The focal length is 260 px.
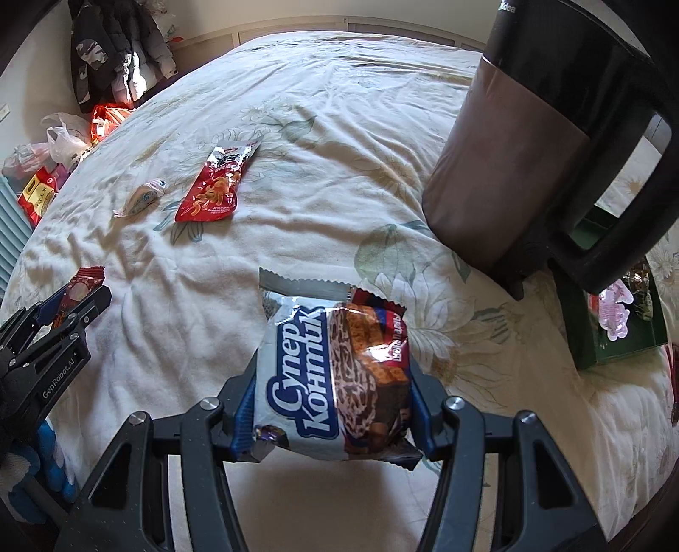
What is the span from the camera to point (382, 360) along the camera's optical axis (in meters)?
0.089

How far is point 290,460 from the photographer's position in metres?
0.119

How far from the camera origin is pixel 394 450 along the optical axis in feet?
0.254

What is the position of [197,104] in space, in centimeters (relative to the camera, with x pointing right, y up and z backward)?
(-25.6, 34.1, -36.0)

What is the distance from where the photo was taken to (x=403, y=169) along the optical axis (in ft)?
0.835

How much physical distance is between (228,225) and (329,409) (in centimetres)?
17.8

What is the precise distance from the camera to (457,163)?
176 mm

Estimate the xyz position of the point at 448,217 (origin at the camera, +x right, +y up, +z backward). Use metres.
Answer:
(0.101, 0.059, -0.207)

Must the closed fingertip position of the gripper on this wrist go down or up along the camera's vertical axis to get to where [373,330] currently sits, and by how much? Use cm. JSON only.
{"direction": "up", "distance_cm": 1.9}

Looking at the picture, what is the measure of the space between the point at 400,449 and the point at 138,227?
0.931 ft

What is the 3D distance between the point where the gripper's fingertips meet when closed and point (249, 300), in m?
0.074

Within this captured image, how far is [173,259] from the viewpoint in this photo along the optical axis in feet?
0.622

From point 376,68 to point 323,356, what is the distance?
659 millimetres

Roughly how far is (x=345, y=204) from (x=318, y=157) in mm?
78

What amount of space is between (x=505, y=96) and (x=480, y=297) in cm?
14.8

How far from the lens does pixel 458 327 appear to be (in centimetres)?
16.7

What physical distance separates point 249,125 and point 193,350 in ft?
0.965

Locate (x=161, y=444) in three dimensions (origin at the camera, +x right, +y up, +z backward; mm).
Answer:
(-56, -53, -60)

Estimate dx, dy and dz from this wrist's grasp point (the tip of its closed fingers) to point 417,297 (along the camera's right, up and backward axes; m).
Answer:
(0.059, 0.028, -0.047)

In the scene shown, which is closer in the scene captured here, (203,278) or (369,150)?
(203,278)

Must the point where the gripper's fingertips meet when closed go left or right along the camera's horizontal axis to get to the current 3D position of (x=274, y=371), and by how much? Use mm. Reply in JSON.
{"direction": "left", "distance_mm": 21}

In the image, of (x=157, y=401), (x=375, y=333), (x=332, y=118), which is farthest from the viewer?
(x=332, y=118)

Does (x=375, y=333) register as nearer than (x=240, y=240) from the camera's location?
Yes

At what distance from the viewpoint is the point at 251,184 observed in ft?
0.766

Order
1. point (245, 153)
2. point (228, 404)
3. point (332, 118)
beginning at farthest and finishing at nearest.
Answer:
1. point (332, 118)
2. point (245, 153)
3. point (228, 404)

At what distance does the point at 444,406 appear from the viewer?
0.239 feet

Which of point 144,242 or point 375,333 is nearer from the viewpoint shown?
point 375,333
